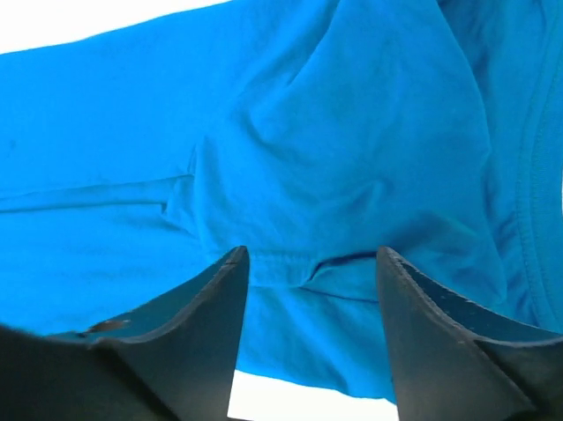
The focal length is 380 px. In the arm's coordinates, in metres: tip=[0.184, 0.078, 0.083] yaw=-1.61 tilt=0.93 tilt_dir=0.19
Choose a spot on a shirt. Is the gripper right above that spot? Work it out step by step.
Shirt: pixel (296, 130)
Spot straight below the gripper: (350, 242)
Offset right in the picture ~ -0.031 m
Offset up in the picture ~ 0.065 m
Picture right, in the arm's axes = (cos(yaw), sin(yaw)) = (cos(-1.61), sin(-1.61)) = (-0.039, -0.999)
Picture up, in the arm's axes = (-sin(yaw), cos(yaw)) = (0.999, -0.039)
Move = offset right * picture right + offset up * picture up = -0.031 * (-0.039, -0.999) + 0.065 * (0.999, -0.039) = (0.066, 0.028) m
Target = tip + move = (0.184, 0.078) + (0.066, 0.028) = (0.250, 0.106) m
Length of the move = sqrt(0.066**2 + 0.028**2) = 0.072 m
Lined up (within 0.02 m)? 0.072 >= 0.02, so no
